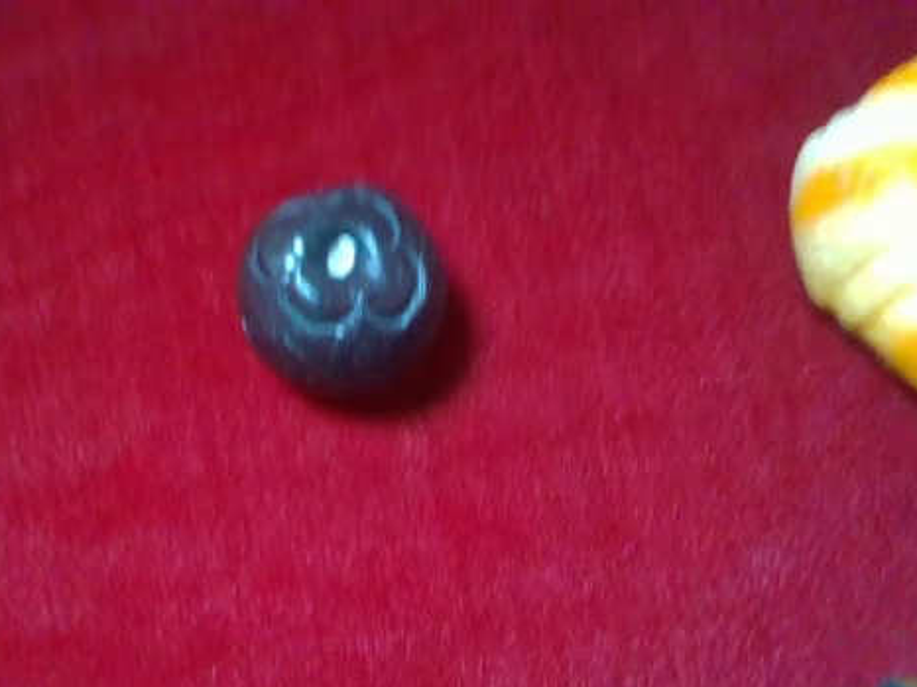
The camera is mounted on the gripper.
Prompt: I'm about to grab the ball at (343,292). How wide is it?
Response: About 56 mm

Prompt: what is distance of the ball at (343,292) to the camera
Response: About 316 mm

